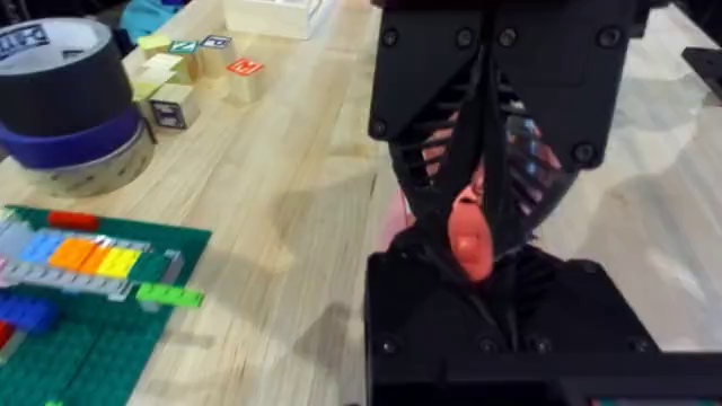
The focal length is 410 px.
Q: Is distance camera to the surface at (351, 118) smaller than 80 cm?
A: yes
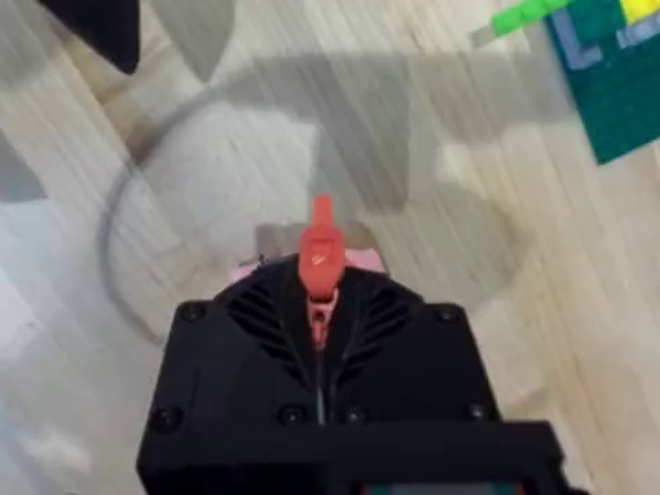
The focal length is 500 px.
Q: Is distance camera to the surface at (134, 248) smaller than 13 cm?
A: no
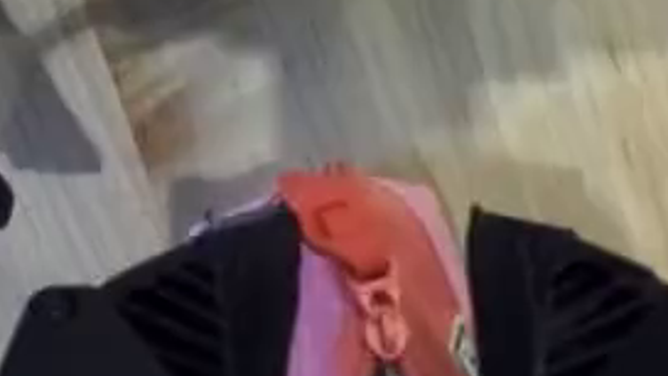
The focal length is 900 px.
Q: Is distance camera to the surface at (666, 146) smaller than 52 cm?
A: yes
